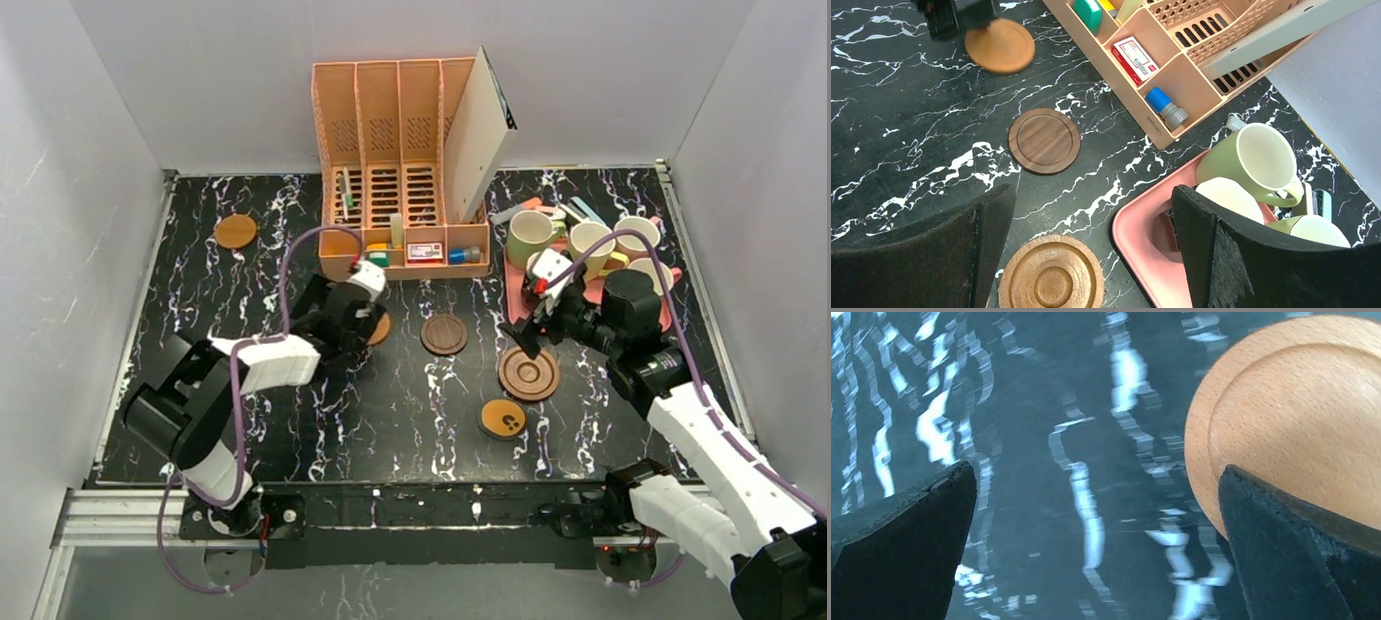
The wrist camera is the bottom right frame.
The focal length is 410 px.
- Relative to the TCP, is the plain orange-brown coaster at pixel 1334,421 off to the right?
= Yep
